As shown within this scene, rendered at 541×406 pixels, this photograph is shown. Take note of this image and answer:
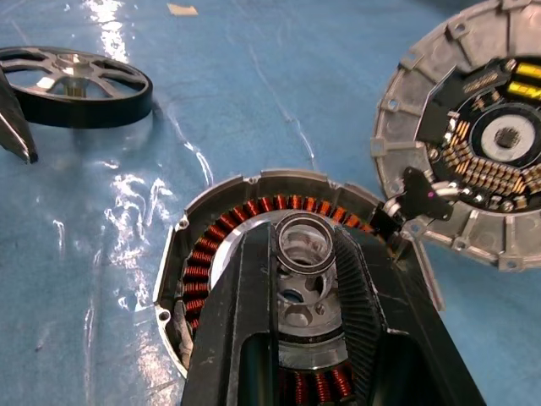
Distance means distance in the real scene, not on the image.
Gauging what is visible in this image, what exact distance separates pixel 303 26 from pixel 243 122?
180mm

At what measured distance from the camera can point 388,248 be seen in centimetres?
13.1

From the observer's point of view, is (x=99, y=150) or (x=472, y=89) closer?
(x=472, y=89)

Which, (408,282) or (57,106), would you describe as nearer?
(408,282)

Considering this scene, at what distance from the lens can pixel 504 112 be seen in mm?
116

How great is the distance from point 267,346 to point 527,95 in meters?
0.120

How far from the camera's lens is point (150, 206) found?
166 millimetres

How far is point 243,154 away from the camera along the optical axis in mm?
203

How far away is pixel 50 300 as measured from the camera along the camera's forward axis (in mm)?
133

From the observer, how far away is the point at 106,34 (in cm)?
28.6

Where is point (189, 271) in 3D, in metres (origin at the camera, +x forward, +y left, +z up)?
(0.112, 0.026, -0.022)

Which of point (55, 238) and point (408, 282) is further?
point (55, 238)

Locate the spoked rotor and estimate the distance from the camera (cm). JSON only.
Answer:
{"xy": [79, 85], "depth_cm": 18.1}

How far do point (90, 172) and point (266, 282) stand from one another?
0.480ft

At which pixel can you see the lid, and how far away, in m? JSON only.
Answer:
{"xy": [474, 135], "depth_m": 0.119}

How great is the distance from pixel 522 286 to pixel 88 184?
0.220 m

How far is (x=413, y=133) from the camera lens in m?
0.124

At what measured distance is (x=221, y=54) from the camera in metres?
0.283

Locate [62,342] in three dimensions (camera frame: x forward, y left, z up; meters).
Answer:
(0.124, 0.076, -0.051)
